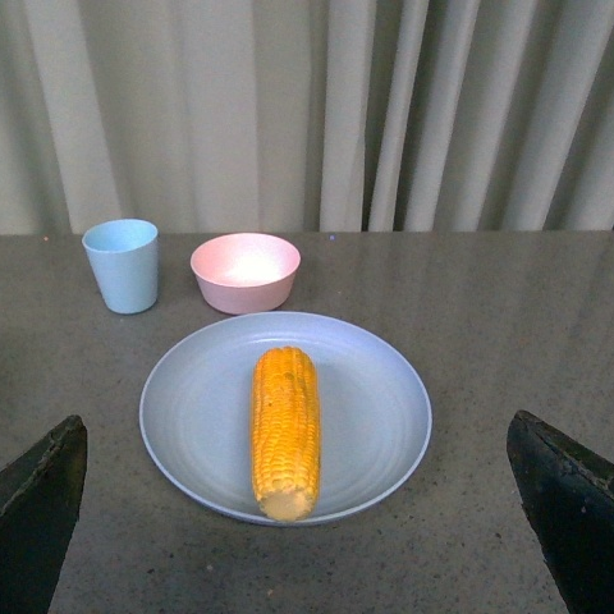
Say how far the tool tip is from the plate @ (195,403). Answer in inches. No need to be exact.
13 in

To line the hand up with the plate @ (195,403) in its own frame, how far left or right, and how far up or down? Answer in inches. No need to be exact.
left 2 in, down 8 in

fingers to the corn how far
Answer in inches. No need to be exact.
10 in

